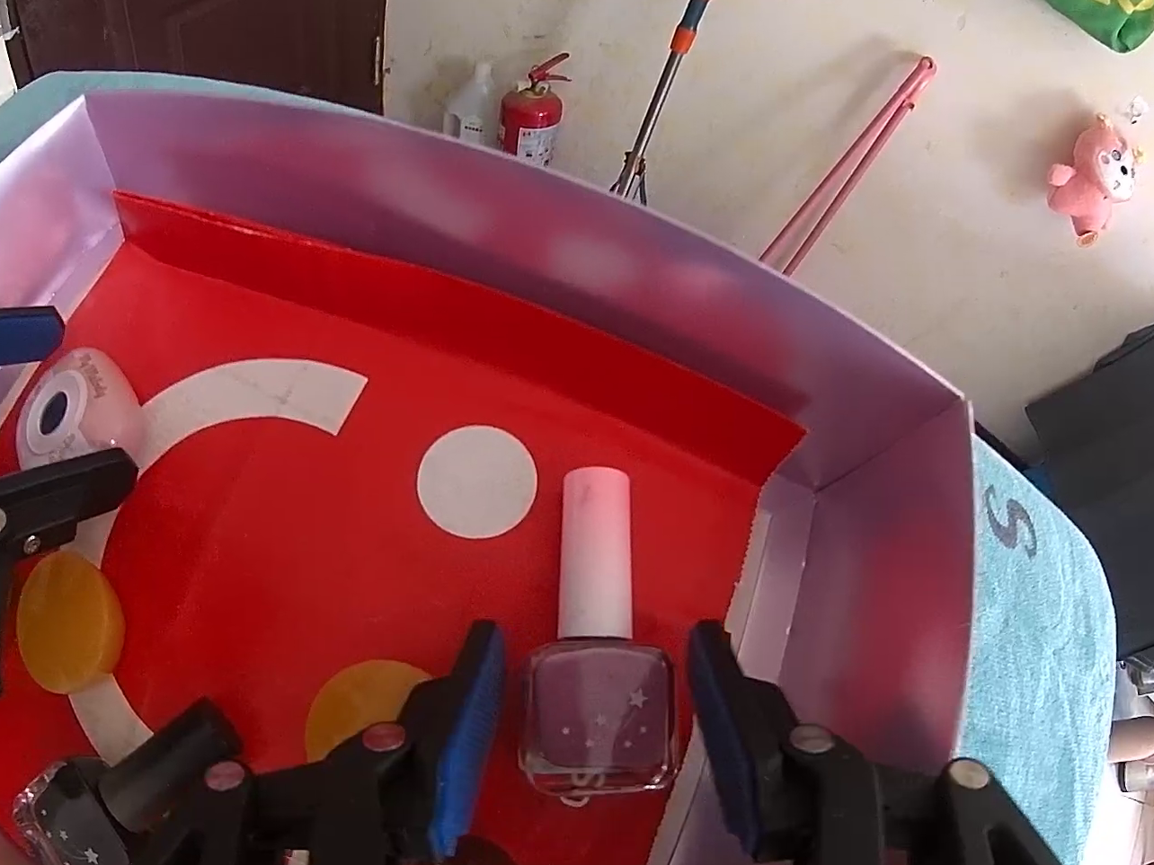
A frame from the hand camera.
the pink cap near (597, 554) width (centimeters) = 1.6
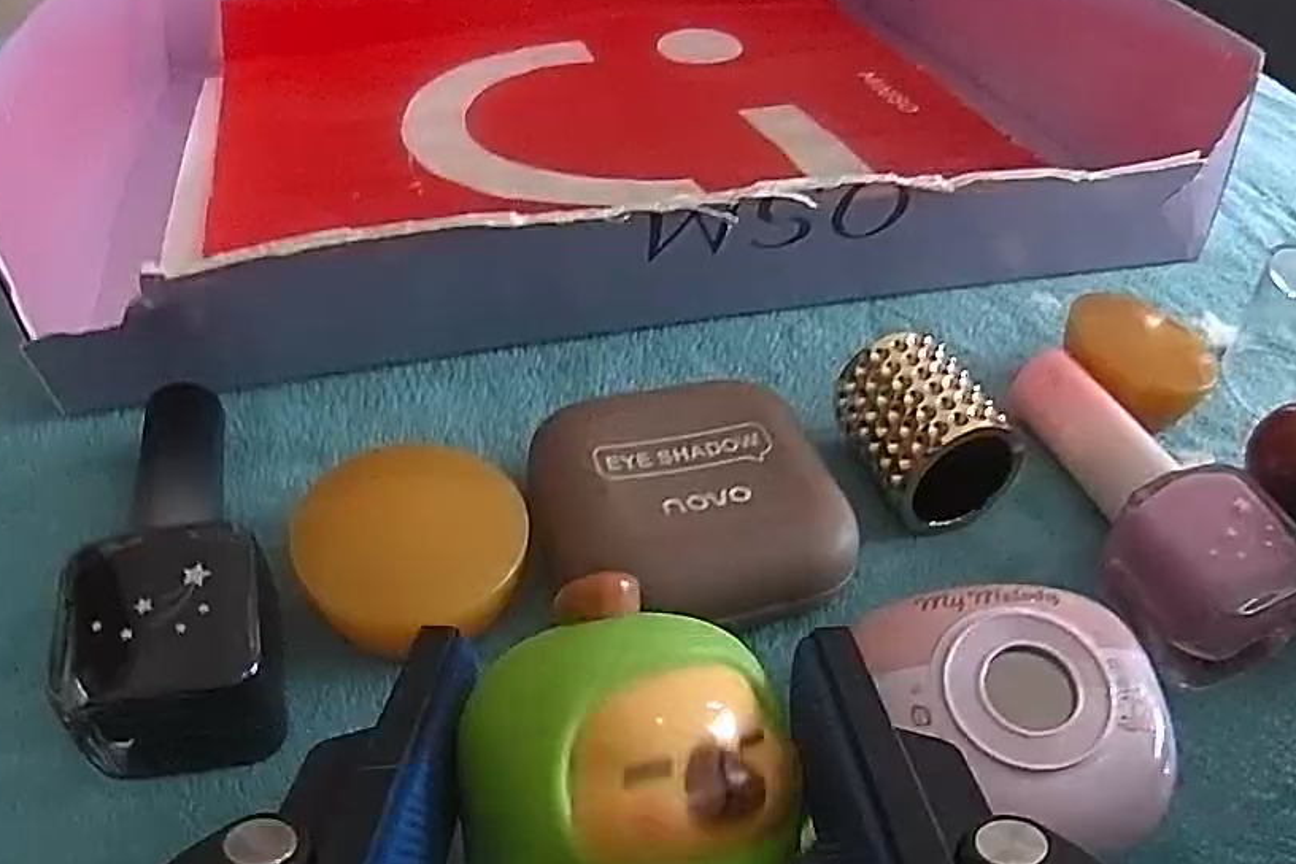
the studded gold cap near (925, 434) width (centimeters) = 2.5
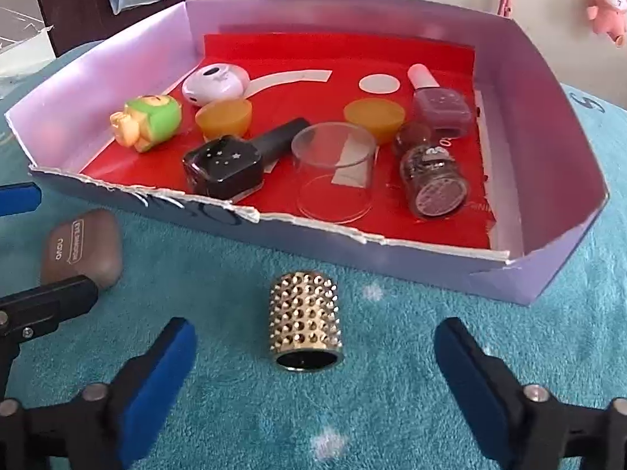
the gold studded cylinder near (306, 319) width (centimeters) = 2.4
